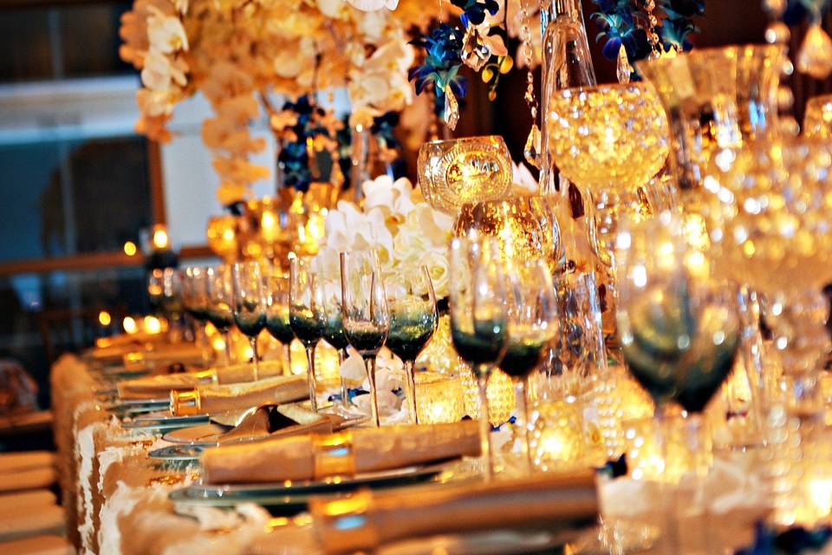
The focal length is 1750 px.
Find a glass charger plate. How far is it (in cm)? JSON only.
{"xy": [299, 489], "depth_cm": 153.4}
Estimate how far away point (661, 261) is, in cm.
137.0
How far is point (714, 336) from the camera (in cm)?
136.6
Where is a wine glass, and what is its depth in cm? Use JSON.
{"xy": [478, 318], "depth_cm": 154.9}
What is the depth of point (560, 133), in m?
1.711
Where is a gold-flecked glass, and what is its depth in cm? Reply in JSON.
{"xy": [516, 226], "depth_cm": 191.7}
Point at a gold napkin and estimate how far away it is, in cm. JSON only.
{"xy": [340, 452], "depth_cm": 157.6}
